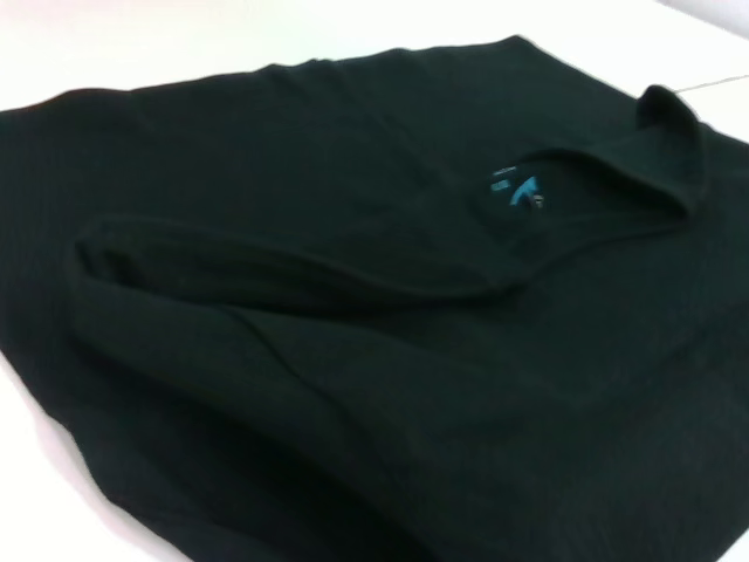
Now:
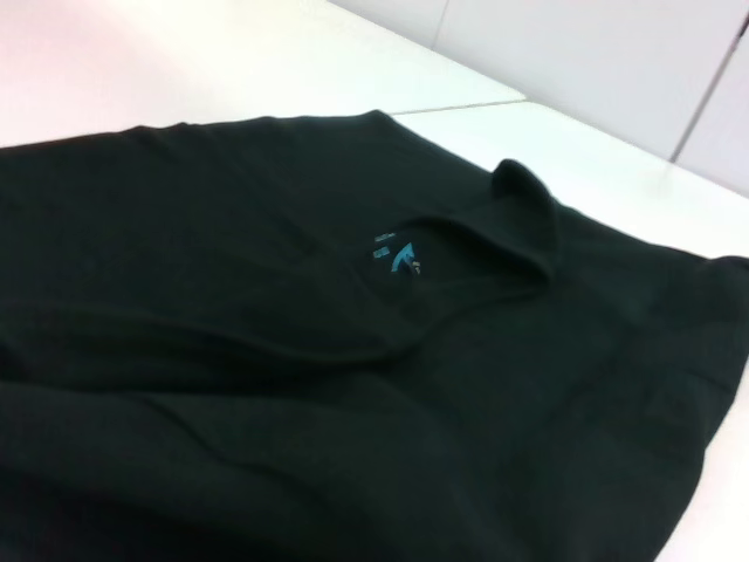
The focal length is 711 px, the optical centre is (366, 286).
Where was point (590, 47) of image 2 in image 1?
out of view
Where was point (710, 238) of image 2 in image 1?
out of view
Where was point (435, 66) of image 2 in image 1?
[676, 27]
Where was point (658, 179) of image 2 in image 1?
out of view
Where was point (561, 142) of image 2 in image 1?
out of view
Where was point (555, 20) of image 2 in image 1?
out of view
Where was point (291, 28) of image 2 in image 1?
out of view
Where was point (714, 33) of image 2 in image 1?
out of view
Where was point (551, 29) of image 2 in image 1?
out of view
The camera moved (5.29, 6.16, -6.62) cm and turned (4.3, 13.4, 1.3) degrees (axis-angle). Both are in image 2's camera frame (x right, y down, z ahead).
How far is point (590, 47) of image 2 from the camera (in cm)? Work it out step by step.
In image 1: out of view, so can't triangulate
Depth by eye ≈ 93.8 cm
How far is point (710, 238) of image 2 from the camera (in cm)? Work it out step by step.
In image 1: out of view, so can't triangulate
Depth by eye ≈ 67.9 cm
